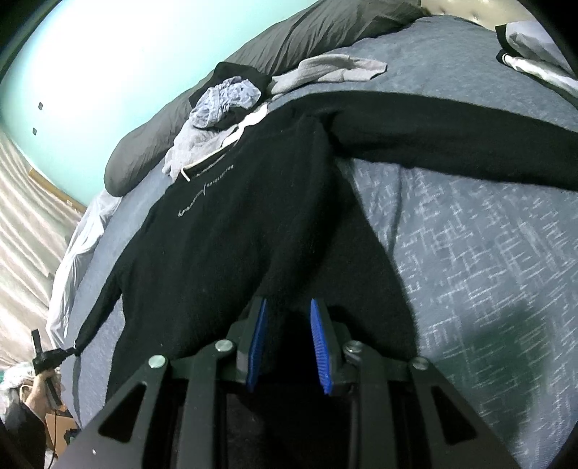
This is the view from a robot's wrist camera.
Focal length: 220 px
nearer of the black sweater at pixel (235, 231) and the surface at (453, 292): the surface at (453, 292)
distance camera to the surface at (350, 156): 219mm
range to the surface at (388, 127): 175mm
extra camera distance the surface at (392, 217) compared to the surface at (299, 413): 56mm
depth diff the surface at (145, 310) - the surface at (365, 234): 108mm
